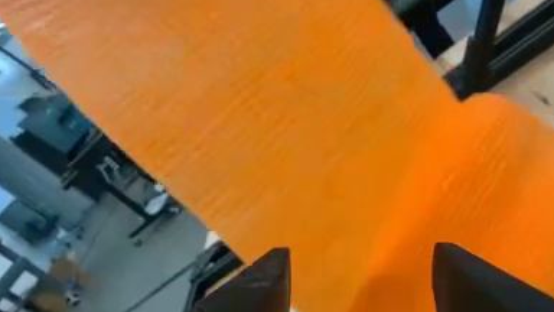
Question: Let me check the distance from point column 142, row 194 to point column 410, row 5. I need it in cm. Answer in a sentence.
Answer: The estimated distance from point column 410, row 5 to point column 142, row 194 is 427.1 cm.

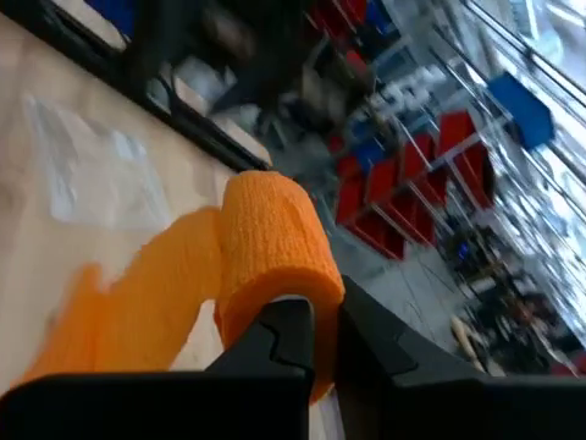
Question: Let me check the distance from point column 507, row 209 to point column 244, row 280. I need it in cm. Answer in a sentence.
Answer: The estimated distance from point column 244, row 280 to point column 507, row 209 is 511.2 cm.

